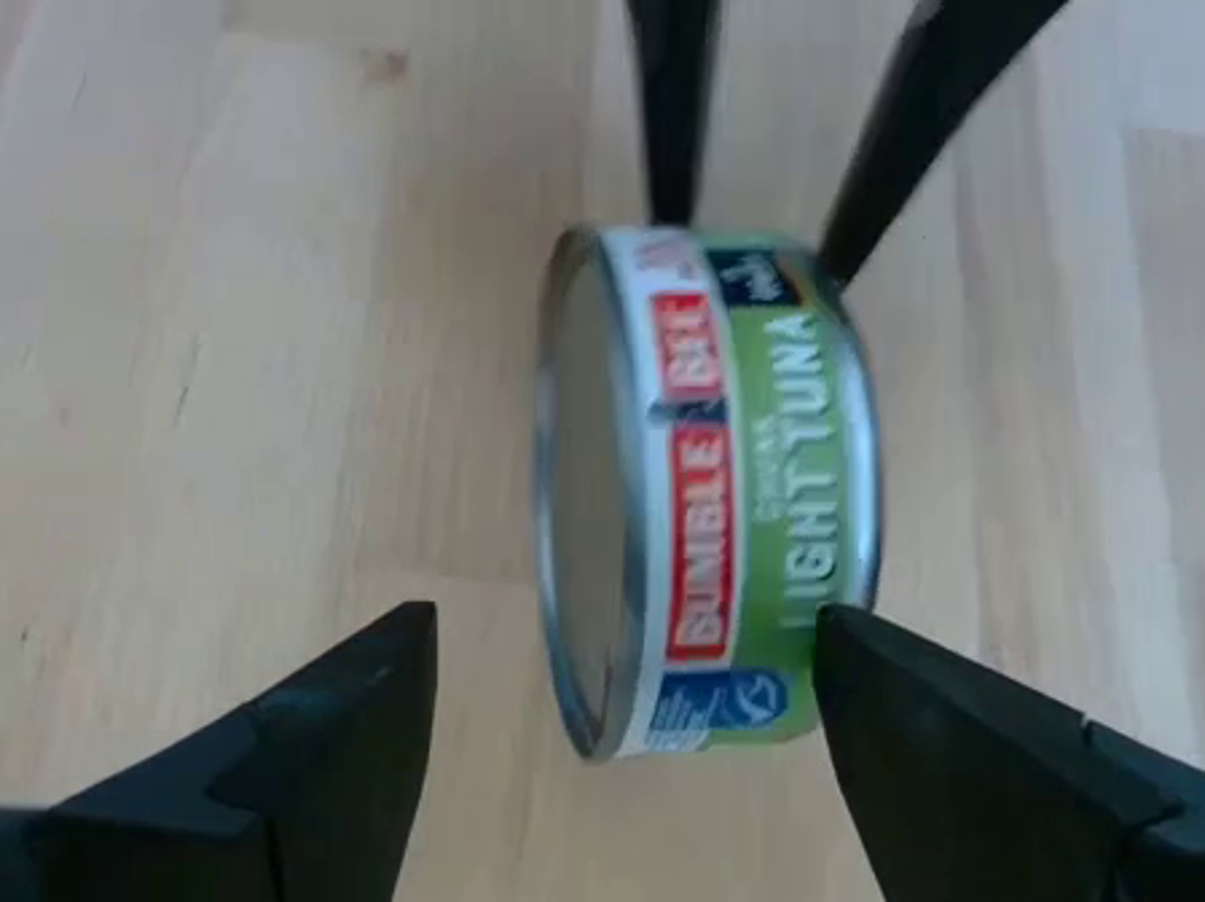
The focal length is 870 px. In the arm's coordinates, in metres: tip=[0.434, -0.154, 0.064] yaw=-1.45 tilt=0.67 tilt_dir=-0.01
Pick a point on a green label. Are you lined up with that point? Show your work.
Green label: at (787, 463)
Spot straight below the gripper: (603, 643)
Error right in the image ≈ 0.020 m
Error up in the image ≈ 0.019 m
Image right, in the arm's axes = (cos(yaw), sin(yaw)) = (cos(-1.45), sin(-1.45)) = (0.121, -0.993)
Image up, in the arm's axes = (-sin(yaw), cos(yaw)) = (0.993, 0.121)
Move = error right · image right + error up · image up = 0.020 · (0.121, -0.993) + 0.019 · (0.993, 0.121) = (0.021, -0.018) m
Target = tip + move = (0.434, -0.154) + (0.021, -0.018) = (0.455, -0.172) m
Length of the move = √(0.021² + (-0.018)²) = 0.028 m
Lined up (within 0.02 m)? 0.028 ≥ 0.02, so no
